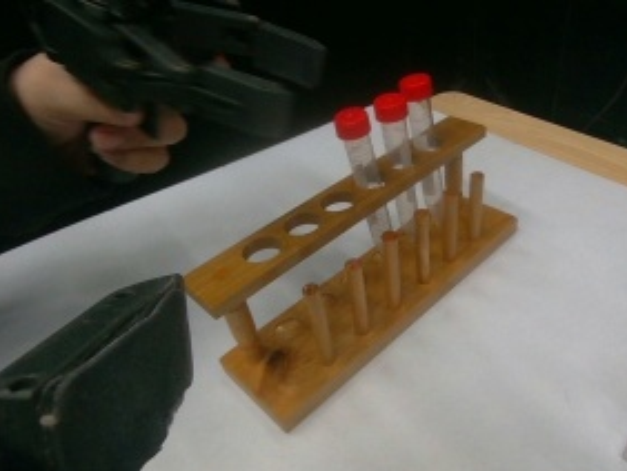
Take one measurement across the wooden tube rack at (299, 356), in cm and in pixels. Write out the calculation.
True span ≈ 20.6 cm
Edge pixels: (222, 361), (481, 204)
Span in the image = √((481 - 222)² + (361 - 204)²) = 303 px
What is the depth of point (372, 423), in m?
0.277
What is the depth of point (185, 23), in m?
0.254
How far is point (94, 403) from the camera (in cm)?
6.1
